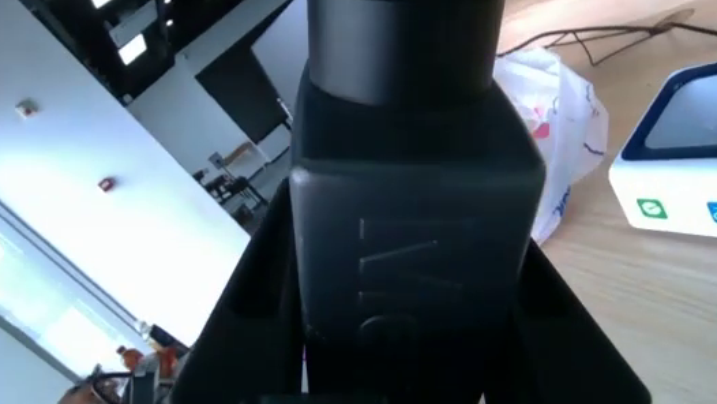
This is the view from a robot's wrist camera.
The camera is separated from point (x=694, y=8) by 53.9 centimeters.
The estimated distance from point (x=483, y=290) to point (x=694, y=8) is 65.5 centimeters.
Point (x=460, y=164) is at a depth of 6.0 centimeters.
